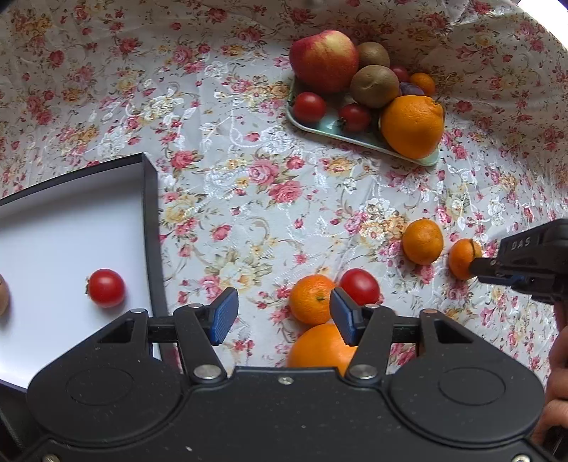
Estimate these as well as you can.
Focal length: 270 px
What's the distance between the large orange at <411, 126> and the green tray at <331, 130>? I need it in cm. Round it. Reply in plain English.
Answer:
It comes to 9 centimeters.
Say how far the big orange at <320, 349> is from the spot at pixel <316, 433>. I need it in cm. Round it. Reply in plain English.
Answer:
It's about 13 centimeters.
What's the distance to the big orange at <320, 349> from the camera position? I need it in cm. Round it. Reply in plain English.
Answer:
Its depth is about 16 centimeters.
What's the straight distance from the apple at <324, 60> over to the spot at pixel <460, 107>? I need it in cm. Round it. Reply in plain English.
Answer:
About 22 centimeters.
